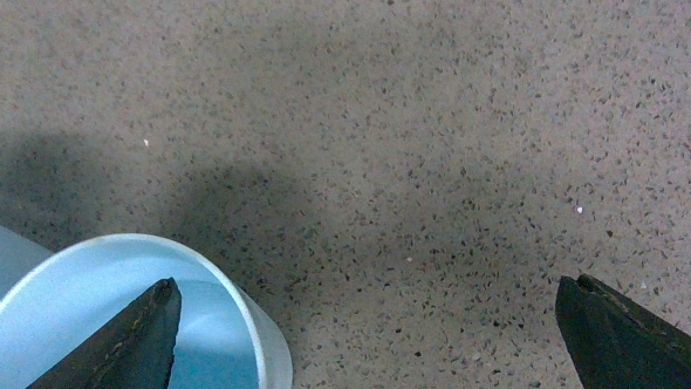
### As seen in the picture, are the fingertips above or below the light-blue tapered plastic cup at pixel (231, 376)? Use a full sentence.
In the picture, the fingertips are above the light-blue tapered plastic cup at pixel (231, 376).

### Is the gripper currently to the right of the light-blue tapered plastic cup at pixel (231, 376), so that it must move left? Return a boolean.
True

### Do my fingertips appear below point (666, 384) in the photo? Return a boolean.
False.

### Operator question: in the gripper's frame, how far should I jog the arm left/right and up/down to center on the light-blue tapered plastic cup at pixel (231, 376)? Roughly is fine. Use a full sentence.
The sideways and vertical offset from the gripper's axis to the light-blue tapered plastic cup at pixel (231, 376) is 0.04 m to the left and 0.09 m down.

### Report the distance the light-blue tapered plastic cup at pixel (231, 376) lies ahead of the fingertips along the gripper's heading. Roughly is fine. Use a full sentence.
The forward offset of the light-blue tapered plastic cup at pixel (231, 376) from the gripper's fingertips along the tool axis is 0.04 m.

